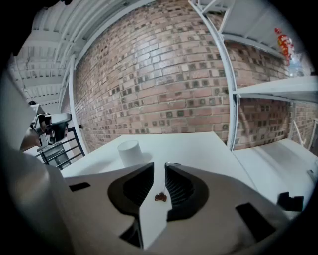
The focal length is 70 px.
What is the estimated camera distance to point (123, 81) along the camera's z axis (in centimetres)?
58.7

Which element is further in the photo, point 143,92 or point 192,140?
point 143,92

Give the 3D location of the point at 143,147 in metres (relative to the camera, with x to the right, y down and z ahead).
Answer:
(-0.096, 0.128, 0.421)

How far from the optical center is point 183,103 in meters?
0.485

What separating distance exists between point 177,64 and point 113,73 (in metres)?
0.627

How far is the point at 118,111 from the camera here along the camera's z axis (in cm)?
69.1

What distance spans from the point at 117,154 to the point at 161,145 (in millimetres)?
254

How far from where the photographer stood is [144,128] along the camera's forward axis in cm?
63.7

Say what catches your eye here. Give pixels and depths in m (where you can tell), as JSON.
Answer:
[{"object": "spoon", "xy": [161, 196]}, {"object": "cup", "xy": [129, 151], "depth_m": 0.234}]

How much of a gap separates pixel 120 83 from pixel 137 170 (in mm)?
766

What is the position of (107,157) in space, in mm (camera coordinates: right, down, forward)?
(-286, 176, 347)

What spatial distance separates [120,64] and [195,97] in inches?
29.13

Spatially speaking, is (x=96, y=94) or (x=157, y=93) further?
(x=96, y=94)

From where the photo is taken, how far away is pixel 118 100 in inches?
25.73

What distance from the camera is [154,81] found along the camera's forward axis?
50.4cm

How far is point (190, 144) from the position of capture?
0.371 m

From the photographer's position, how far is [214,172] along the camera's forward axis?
17.7cm

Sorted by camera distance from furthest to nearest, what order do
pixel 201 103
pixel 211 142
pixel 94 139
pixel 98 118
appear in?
pixel 94 139 → pixel 98 118 → pixel 201 103 → pixel 211 142
